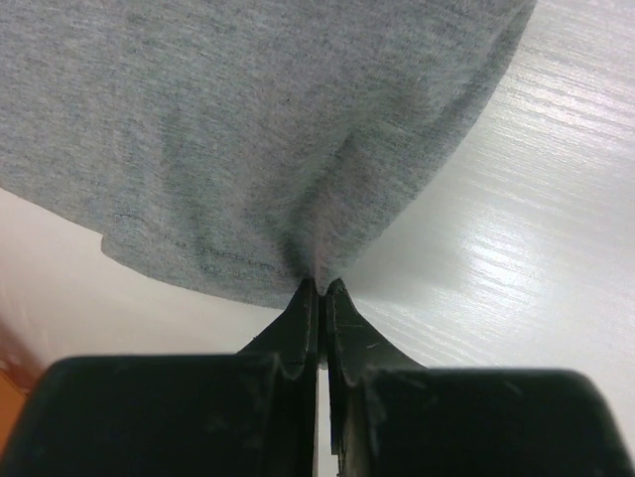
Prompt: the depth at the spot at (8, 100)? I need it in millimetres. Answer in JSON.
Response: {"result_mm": 147}

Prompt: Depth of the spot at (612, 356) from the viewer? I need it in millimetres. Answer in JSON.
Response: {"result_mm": 132}

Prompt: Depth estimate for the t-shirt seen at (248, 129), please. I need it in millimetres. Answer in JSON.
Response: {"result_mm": 126}

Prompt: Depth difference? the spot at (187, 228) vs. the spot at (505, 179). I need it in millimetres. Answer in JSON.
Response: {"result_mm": 35}

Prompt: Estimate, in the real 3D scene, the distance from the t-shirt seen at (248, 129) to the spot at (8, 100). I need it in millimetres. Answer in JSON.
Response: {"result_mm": 100}

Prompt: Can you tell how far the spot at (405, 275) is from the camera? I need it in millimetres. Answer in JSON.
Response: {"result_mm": 139}

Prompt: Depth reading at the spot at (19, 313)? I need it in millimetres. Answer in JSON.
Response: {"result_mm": 218}

